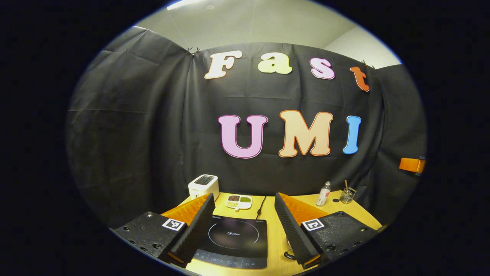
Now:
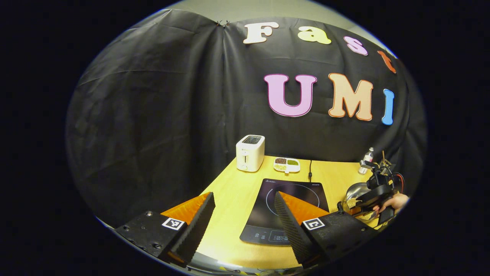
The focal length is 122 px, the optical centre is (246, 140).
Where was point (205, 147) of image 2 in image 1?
[166, 183]
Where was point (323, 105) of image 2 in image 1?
[274, 146]
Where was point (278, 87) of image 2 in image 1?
[230, 130]
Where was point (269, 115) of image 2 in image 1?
[223, 156]
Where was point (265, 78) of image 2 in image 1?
[219, 119]
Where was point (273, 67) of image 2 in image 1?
[227, 107]
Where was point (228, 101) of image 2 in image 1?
[185, 140]
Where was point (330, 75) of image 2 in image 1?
[282, 113]
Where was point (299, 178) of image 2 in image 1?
[249, 214]
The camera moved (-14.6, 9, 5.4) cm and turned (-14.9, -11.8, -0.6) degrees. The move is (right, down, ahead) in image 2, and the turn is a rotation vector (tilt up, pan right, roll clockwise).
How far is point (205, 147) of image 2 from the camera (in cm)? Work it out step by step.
Same point in image 1: (166, 183)
Lens distortion: too large to triangulate
Estimated depth: about 87.8 cm
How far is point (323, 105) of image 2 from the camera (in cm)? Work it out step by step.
Same point in image 1: (274, 146)
Lens distortion: too large to triangulate
Estimated depth: about 60.1 cm
